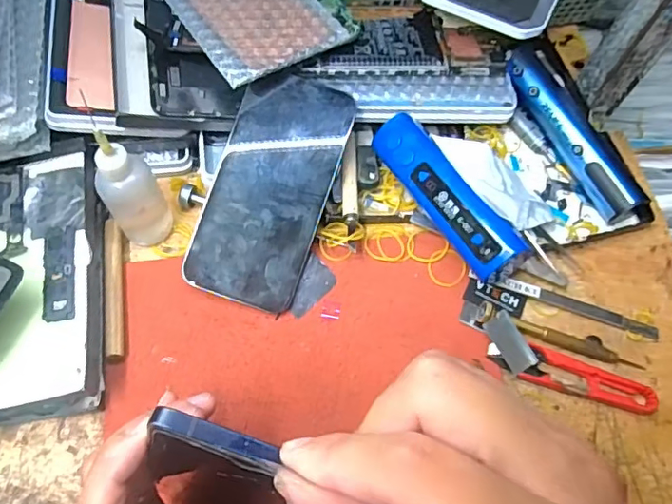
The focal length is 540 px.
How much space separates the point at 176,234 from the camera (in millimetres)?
392

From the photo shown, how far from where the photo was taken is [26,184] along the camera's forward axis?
0.363 metres

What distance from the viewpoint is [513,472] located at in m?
0.152

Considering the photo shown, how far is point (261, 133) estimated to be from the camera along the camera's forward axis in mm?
372

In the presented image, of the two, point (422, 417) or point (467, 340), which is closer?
point (422, 417)

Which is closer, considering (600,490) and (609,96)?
(600,490)

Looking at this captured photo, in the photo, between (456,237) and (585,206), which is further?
(585,206)

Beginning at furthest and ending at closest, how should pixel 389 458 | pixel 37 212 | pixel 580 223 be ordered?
1. pixel 580 223
2. pixel 37 212
3. pixel 389 458

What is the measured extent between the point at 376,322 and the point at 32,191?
255 millimetres

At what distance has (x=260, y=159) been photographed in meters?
0.372

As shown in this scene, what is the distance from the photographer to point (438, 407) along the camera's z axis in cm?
15.9

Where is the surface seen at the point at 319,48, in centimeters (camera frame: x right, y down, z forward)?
(-1.2, -13.7, 36.8)

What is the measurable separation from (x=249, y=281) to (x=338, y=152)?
0.106 meters

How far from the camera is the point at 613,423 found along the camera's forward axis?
35.9 cm

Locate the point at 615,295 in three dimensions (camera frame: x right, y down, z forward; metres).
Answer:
(0.192, 0.030, 0.397)

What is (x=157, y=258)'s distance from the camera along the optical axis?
383 mm

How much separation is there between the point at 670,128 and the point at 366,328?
0.408 metres

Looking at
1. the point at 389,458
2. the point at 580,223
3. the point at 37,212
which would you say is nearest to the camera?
the point at 389,458

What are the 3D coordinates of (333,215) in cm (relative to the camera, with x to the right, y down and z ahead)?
(-0.4, -2.6, 39.3)

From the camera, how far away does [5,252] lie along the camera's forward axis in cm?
34.2

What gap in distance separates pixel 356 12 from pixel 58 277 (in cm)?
28.9

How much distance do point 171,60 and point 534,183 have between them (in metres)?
0.283

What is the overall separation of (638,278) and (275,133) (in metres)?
0.274
